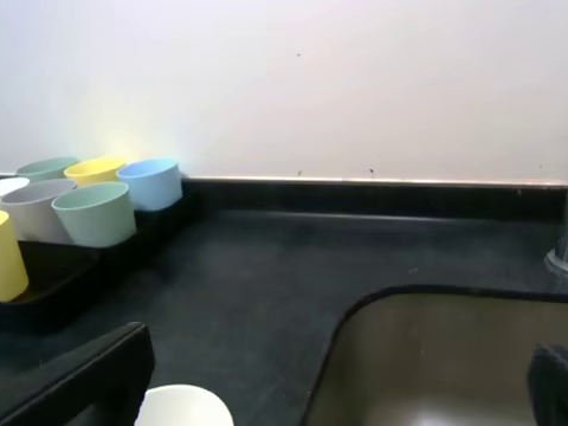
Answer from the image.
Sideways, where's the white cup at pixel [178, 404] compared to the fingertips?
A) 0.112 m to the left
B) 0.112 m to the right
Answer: A) 0.112 m to the left
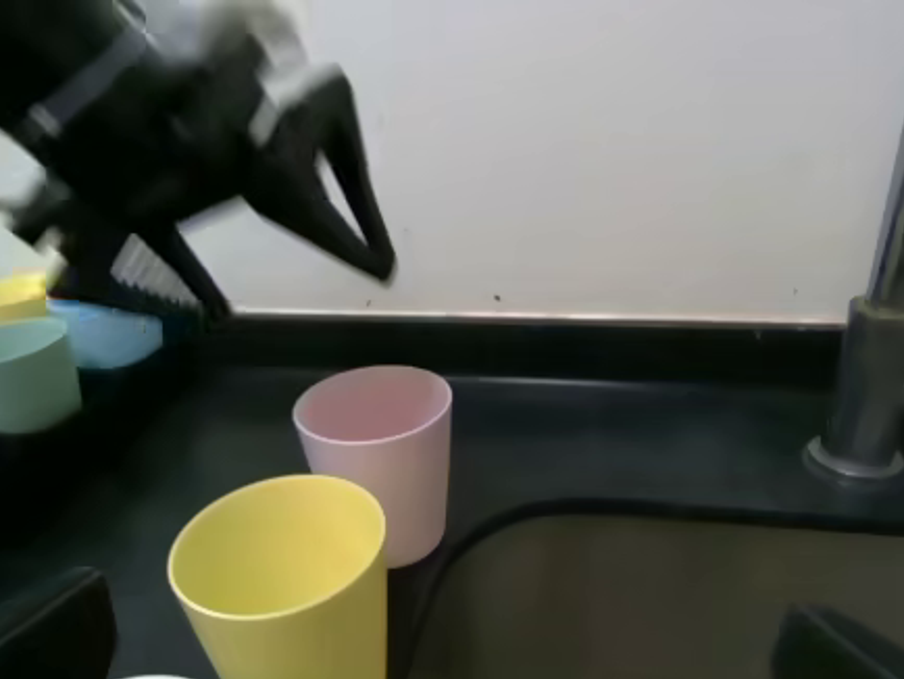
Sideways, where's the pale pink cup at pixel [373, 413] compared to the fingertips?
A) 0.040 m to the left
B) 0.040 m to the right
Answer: A) 0.040 m to the left
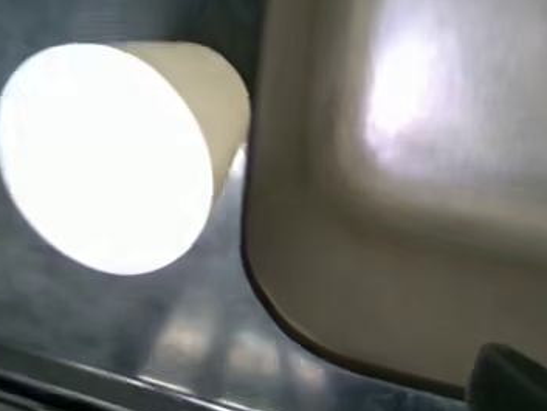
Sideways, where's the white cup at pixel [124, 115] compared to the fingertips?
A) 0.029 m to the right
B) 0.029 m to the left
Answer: B) 0.029 m to the left
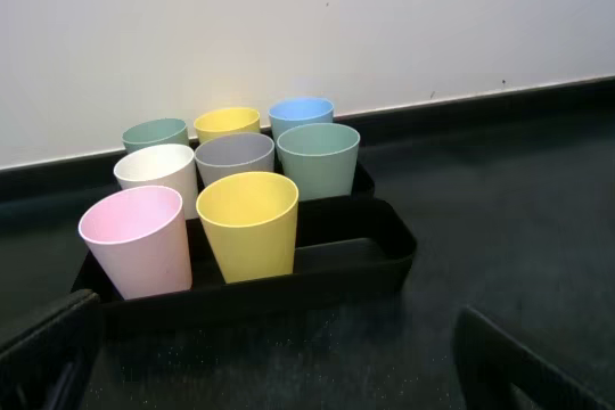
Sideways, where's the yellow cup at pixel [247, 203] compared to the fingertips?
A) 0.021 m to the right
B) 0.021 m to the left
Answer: B) 0.021 m to the left
